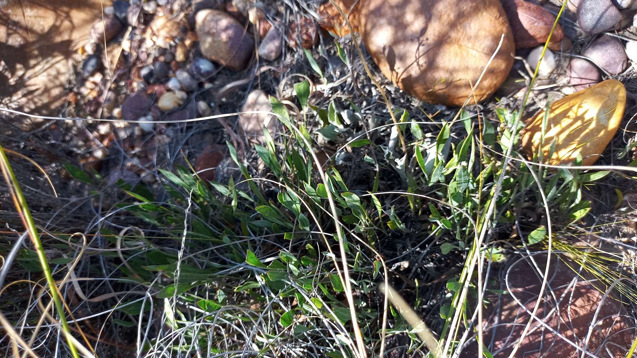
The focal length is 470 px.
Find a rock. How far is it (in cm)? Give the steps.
Pixel: (578, 124)
Endpoints: (528, 156), (625, 95)
Span in pixels = √((625 − 528)² + (156 − 95)²) = 115 px
Real span ≈ 12.2 cm
Depth = focal length × real span / span in pixels = 470 × 12.2 / 115 = 49.9 cm
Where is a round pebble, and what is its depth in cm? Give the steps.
Pixel: (607, 54)
Endpoints: (590, 43), (627, 67)
Span in pixels = √((627 − 590)² + (67 − 43)²) = 44 px
Real span ≈ 5.3 cm
Depth = focal length × real span / span in pixels = 470 × 5.3 / 44 = 56.6 cm
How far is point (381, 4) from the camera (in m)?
0.572
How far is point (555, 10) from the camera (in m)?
0.606
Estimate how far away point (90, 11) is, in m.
0.785
